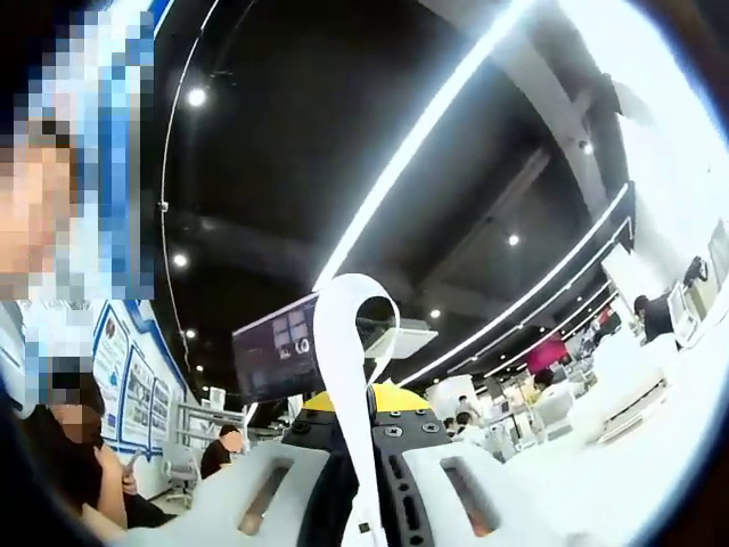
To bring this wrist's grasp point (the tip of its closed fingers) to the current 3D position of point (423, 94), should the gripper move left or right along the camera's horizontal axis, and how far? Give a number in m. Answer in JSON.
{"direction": "right", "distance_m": 0.463}

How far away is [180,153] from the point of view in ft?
4.89

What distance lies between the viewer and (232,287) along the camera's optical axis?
103.53 inches

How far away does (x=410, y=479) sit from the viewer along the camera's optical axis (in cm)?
4.8

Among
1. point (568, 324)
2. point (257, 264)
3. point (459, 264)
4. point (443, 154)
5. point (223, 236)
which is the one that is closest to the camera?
point (443, 154)

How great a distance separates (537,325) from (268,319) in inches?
230.37

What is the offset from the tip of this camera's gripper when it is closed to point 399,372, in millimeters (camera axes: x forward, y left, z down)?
(4640, -711, 1959)

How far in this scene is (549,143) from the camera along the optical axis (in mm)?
1721

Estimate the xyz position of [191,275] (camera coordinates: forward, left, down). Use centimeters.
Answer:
(237.6, 210.5, -1.9)

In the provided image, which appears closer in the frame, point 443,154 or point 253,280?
point 443,154

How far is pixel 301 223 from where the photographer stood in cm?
226.7

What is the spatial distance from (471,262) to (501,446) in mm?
2589

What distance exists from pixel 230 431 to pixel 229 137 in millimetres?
2713

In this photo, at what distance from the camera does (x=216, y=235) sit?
2.15m

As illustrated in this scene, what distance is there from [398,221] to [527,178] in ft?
5.29

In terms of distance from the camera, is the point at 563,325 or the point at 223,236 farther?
the point at 563,325

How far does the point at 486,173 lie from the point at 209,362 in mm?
5162

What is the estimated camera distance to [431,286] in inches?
122.61

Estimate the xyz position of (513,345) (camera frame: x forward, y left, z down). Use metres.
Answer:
(5.087, -3.758, 1.754)

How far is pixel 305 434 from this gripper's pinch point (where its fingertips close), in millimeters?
70

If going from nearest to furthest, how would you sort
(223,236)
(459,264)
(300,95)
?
1. (300,95)
2. (223,236)
3. (459,264)

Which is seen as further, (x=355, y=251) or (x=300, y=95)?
(x=355, y=251)

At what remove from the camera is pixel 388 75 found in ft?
4.54

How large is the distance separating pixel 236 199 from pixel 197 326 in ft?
7.32

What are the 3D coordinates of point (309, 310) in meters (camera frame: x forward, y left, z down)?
(0.871, 0.207, 0.125)

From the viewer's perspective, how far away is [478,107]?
1.56 m

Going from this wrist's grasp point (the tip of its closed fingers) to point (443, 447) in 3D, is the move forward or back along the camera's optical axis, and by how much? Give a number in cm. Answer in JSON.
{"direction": "back", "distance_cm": 7.0}
